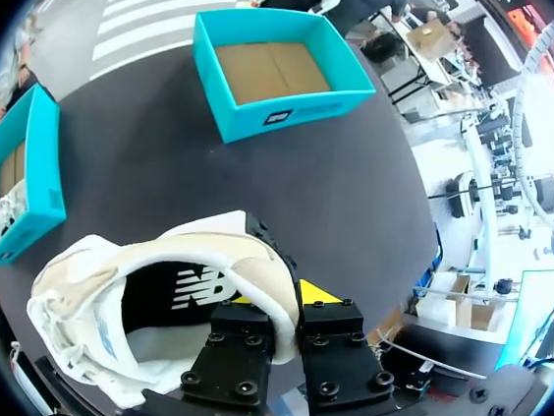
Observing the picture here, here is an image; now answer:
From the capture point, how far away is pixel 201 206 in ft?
1.285

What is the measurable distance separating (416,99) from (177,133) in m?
2.333

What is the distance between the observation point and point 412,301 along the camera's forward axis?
161.9 centimetres

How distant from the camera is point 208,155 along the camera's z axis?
1.324ft

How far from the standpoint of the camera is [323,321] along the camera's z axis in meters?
0.073

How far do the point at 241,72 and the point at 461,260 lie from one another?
366.4 cm

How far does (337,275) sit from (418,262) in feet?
1.312

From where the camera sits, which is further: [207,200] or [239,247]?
[207,200]

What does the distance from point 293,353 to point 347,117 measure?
610mm

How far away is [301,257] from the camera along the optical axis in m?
0.456

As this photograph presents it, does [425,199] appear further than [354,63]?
Yes

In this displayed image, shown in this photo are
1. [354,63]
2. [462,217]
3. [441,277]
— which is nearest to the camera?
[354,63]

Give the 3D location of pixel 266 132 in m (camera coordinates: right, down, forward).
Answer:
(-0.025, -0.173, 0.453)

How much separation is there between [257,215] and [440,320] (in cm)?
195.8

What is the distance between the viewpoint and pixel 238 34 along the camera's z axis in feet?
1.307

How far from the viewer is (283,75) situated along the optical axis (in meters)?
0.480

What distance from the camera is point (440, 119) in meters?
2.270

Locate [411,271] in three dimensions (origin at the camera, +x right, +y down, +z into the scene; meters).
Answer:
(0.474, 0.231, 0.599)

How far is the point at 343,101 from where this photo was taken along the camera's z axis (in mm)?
427

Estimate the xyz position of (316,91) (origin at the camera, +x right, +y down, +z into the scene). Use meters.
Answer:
(0.110, -0.330, 0.514)

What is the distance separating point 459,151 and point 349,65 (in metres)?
3.765

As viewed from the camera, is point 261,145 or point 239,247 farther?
point 261,145

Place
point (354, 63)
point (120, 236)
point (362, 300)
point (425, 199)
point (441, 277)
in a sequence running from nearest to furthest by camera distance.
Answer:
point (120, 236) → point (354, 63) → point (362, 300) → point (425, 199) → point (441, 277)
